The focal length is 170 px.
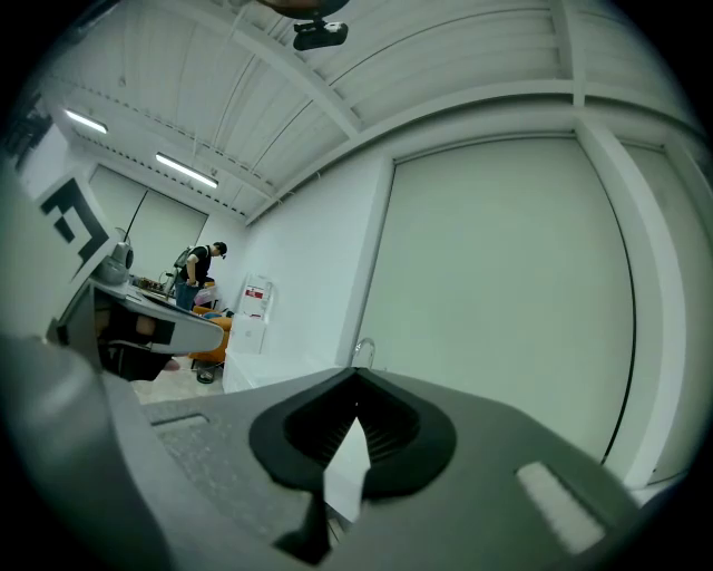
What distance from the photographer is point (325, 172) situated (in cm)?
185.6

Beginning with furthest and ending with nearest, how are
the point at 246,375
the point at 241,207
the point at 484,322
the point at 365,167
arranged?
the point at 241,207 → the point at 365,167 → the point at 484,322 → the point at 246,375

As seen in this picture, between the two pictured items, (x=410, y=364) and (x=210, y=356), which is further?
(x=210, y=356)

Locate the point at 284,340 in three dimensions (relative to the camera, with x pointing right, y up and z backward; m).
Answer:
(-0.600, -0.458, -1.304)

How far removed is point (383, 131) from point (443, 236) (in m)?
1.129

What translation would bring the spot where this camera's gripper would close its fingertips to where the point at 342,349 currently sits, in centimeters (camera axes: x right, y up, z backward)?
(-7.8, -32.9, -86.3)

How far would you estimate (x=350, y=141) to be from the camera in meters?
1.331

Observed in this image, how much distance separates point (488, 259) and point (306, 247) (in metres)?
1.399

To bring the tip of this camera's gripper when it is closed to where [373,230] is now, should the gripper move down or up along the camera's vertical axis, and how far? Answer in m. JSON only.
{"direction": "up", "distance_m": 0.443}

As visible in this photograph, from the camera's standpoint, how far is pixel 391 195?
4.182ft

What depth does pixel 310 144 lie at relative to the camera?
1.598m

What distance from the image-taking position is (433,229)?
96.6 cm

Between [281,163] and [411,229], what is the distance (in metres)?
2.131

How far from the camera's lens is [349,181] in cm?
142.6

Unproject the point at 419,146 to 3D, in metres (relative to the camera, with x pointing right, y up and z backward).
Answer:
(0.528, 1.172, -1.135)

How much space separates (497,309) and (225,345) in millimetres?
2456

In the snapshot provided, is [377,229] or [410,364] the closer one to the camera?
[410,364]

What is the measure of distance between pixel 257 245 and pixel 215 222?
1.962 meters

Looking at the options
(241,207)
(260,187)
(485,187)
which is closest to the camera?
(485,187)

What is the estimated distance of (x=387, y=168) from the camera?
127.5cm

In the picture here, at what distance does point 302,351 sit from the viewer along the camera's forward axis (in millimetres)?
1120

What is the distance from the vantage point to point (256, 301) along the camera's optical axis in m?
1.562

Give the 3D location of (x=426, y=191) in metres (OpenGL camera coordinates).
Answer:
(0.502, 0.684, -1.078)

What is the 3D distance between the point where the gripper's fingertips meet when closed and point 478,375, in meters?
0.829

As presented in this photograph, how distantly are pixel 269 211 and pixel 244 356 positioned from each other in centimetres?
317.3

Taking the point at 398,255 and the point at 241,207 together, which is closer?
the point at 398,255

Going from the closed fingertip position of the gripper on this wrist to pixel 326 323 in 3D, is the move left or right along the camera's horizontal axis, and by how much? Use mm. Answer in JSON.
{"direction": "left", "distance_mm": 183}
